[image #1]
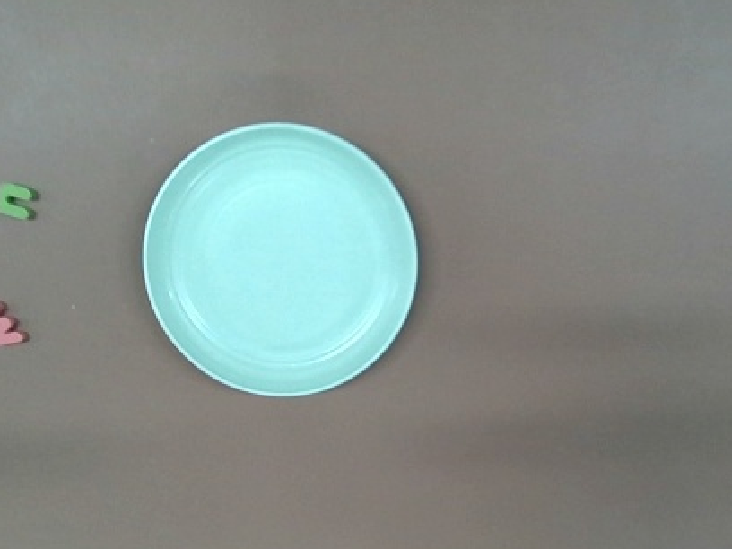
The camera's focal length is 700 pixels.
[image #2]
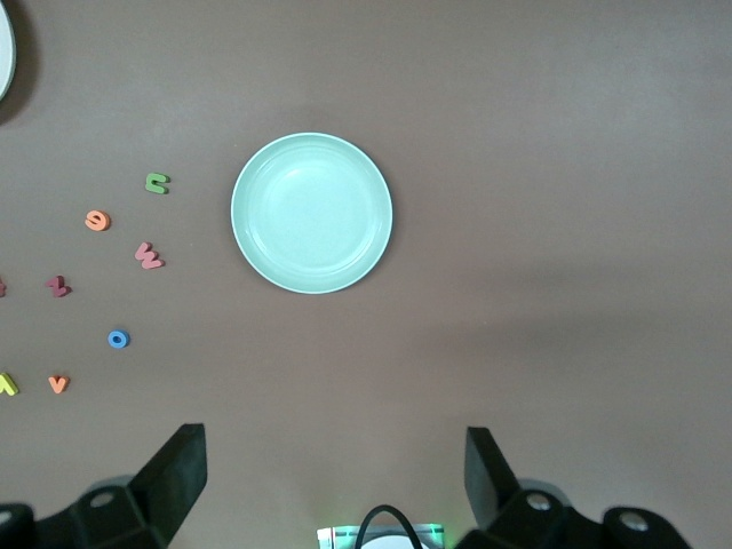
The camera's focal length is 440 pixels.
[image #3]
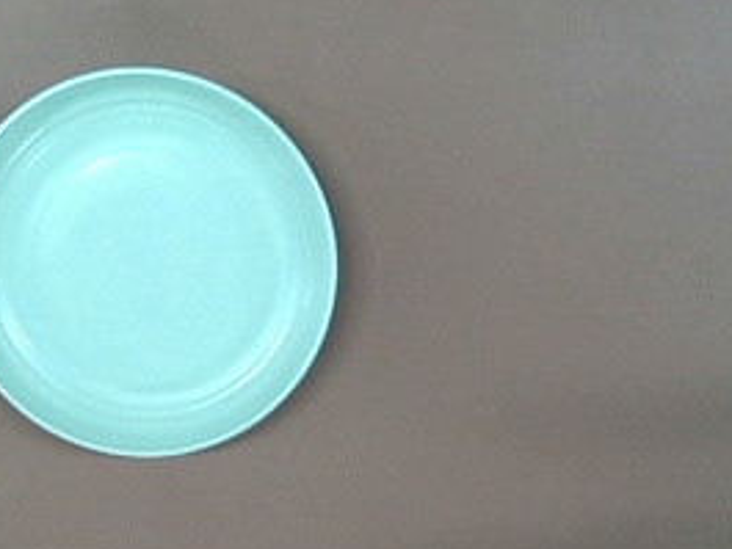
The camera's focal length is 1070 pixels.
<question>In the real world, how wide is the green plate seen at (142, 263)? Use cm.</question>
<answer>approximately 20.0 cm</answer>
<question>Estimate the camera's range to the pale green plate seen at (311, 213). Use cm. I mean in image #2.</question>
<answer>approximately 56.6 cm</answer>
